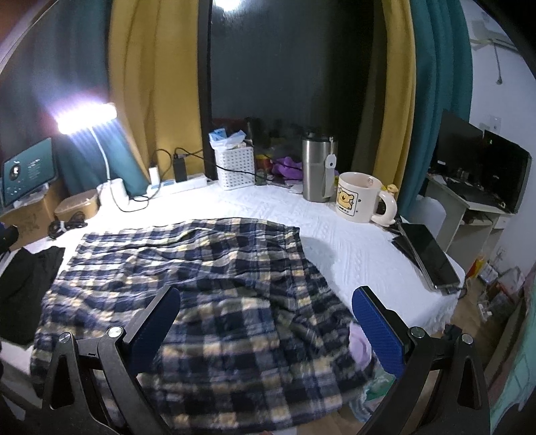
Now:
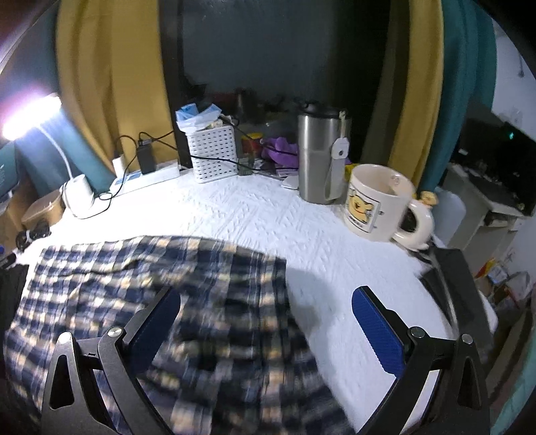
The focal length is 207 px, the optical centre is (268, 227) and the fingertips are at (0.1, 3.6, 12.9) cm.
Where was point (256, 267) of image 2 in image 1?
[281, 231]
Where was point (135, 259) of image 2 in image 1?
[190, 231]
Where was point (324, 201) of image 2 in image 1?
[321, 199]
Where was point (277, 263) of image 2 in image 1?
[294, 228]
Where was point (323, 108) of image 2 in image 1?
[319, 135]
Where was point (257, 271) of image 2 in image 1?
[282, 232]
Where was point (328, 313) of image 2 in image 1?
[329, 258]
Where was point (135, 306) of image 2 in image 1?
[194, 261]
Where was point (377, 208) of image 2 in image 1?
[356, 198]
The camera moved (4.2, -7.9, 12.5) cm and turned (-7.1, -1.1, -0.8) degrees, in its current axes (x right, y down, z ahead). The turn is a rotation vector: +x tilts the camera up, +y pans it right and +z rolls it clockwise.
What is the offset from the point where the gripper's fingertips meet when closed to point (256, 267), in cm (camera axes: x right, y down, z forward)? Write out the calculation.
Same point in image 1: (281, 231)
Lens distortion: small
With the camera's turn undone = (281, 231) rotated by (7.1, 1.1, 0.8) degrees = (285, 205)
Parallax in y = 205 - 267 = -62 px
Pixels from centre = 205 - 227 = -22 px
Depth = (focal length × move down - pixels from centre × move ahead) / parallax = (207 × (-7.9) - (-22) × 12.5) / (-62) = (-1635.3 - (-275)) / (-62) = -1360.3 / (-62) = 21.9 cm
Right of the camera = (x - centre x) × depth / focal length = (256 - 268) × 21.9 / 207 = -1.3 cm
Down from the camera = (y - centre y) × depth / focal length = (267 - 227) × 21.9 / 207 = 4.2 cm
From the fingertips = (right, down, depth) - fingertips = (-1.3, 4.2, 21.9) - (0.1, 3.6, 12.9) = (-1.4, 0.6, 9.0) cm
Is that point where the fingertips would close? no
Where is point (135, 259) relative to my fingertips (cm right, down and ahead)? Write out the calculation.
Same point in image 1: (190, 231)
Lens distortion: too large to triangulate
Depth by eye ≈ 22.8 cm
Right of the camera ≈ -17.5 cm
Down from the camera ≈ 4.2 cm
From the fingertips = (right, down, depth) - fingertips = (-17.5, 4.2, 22.8) - (0.1, 3.6, 12.9) = (-17.6, 0.6, 9.9) cm
Is that point where the fingertips would close? no
